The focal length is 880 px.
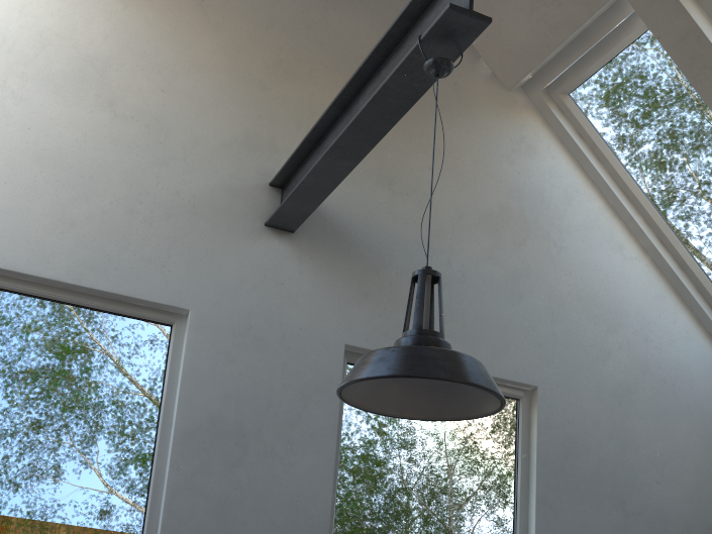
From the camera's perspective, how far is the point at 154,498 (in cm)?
331

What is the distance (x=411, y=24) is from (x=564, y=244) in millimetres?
1930

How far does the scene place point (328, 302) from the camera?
3.86 m

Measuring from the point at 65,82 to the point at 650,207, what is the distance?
289 centimetres

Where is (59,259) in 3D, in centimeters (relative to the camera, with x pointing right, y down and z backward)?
(-117, -3, -342)

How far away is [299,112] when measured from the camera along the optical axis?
4125mm

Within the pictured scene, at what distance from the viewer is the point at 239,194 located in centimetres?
386

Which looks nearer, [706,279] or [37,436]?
[37,436]

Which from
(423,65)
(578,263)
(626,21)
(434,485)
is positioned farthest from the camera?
(578,263)

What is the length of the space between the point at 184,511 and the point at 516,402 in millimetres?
1699

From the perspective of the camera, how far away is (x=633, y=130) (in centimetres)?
453

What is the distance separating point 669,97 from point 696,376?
1.37 metres

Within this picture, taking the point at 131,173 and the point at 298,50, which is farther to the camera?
the point at 298,50

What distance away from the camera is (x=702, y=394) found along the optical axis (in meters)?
4.57

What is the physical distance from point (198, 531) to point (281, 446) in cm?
49

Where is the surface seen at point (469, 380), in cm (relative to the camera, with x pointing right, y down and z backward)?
(26, 27, -210)

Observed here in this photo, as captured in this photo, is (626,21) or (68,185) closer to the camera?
(68,185)

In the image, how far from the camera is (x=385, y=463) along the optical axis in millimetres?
3792

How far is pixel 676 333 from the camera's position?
15.2 feet

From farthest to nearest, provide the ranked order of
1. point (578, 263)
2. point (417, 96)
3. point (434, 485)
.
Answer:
point (578, 263) → point (434, 485) → point (417, 96)

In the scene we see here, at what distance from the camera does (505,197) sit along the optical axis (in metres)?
4.46

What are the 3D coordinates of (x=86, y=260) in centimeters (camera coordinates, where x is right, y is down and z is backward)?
(-107, -3, -347)

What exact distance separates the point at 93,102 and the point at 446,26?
1.75 meters
